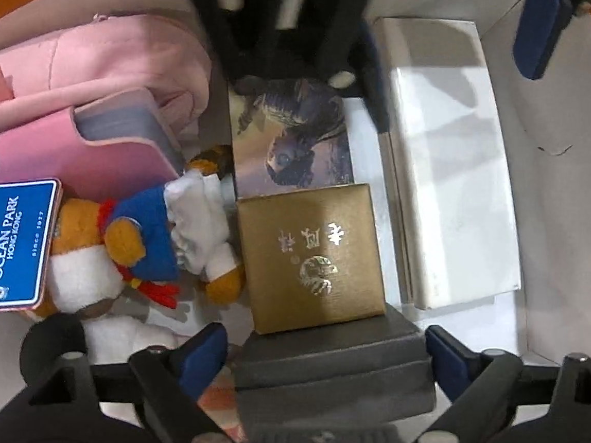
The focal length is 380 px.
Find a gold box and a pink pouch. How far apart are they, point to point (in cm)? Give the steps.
Gold box: at (311, 244), depth: about 17.1 cm
Pink pouch: at (50, 72), depth: about 12.6 cm
Offset across the image: about 13.9 cm
Depth offset = 17.1 - 12.6 = 4.5 cm
Distance = sqrt(offset across the image^2 + depth offset^2) = sqrt(13.9^2 + 4.5^2) = 14.6 cm
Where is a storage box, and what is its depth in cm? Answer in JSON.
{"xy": [359, 372], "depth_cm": 12.0}
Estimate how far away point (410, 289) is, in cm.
22.3
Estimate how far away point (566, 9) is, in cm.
11.4
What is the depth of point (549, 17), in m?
0.122
